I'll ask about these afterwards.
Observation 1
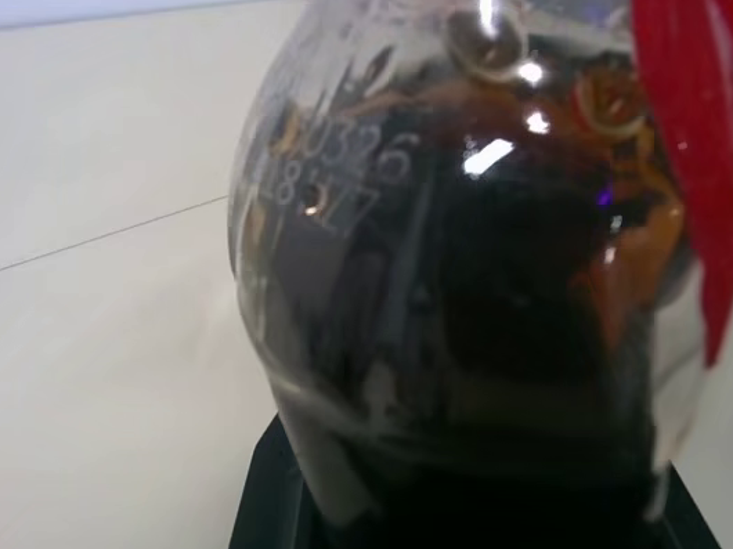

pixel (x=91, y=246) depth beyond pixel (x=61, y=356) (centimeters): 5.0
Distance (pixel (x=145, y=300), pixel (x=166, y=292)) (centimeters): 0.8
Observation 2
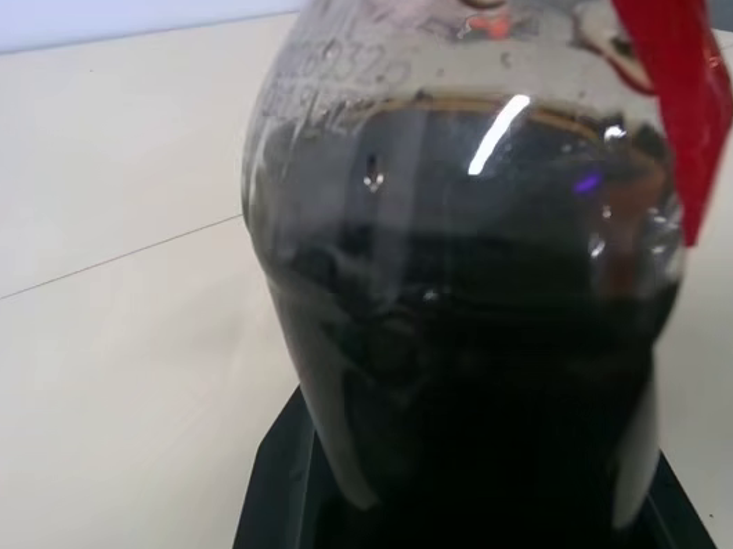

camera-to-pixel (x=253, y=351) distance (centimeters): 18.0
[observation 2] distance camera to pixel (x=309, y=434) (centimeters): 7.0
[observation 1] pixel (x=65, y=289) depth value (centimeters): 20.5
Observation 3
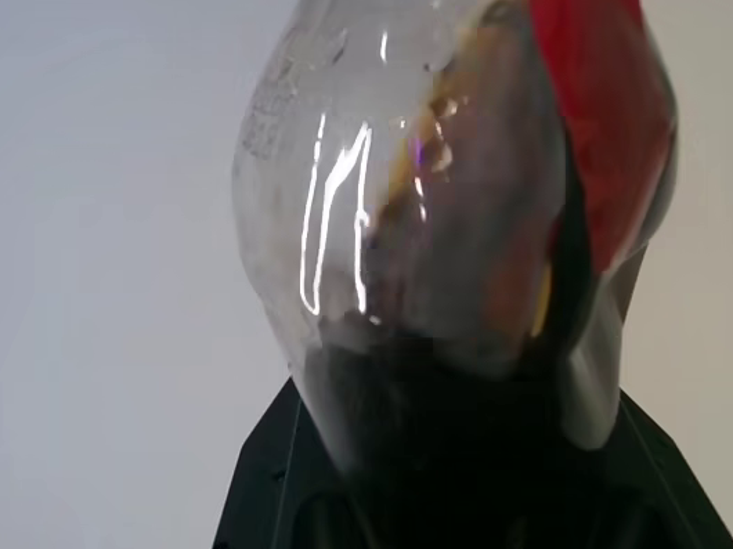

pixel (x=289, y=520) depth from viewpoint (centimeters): 6.1
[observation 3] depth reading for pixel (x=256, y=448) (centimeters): 7.1
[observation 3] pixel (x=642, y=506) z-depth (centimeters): 6.5
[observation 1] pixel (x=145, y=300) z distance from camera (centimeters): 20.1
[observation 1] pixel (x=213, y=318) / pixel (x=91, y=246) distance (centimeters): 7.3
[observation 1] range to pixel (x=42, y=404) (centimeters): 16.3
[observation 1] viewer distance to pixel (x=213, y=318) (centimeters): 19.4
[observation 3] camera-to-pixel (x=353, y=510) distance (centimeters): 6.6
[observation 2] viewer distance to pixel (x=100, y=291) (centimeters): 21.2
